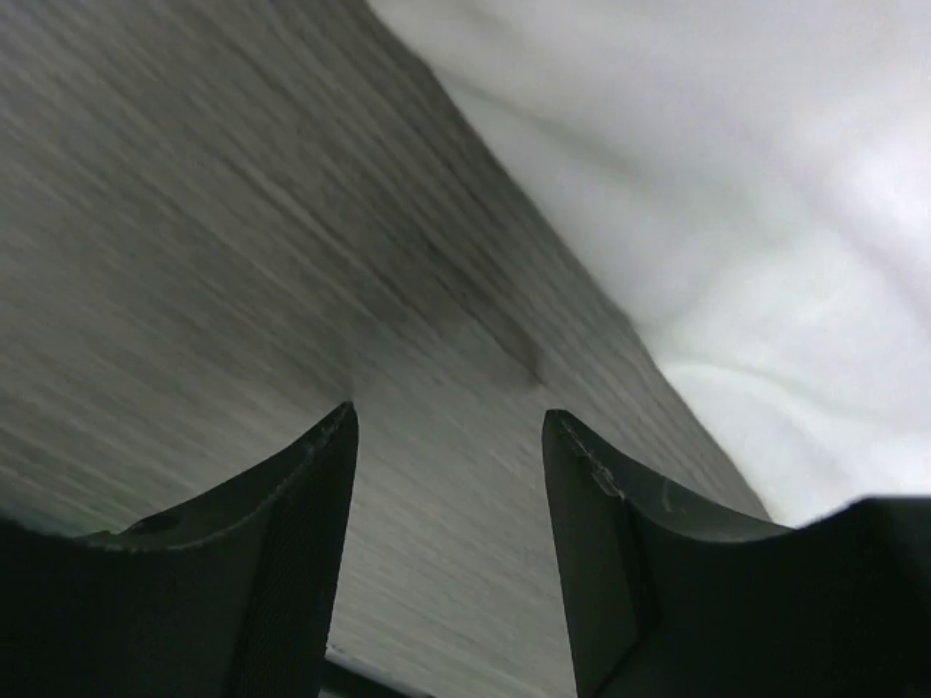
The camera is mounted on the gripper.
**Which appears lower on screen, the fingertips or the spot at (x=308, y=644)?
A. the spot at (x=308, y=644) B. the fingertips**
A

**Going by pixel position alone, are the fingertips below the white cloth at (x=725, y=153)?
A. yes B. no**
A

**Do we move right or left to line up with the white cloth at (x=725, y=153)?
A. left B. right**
B

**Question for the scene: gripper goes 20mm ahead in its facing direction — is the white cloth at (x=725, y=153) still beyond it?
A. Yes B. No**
A

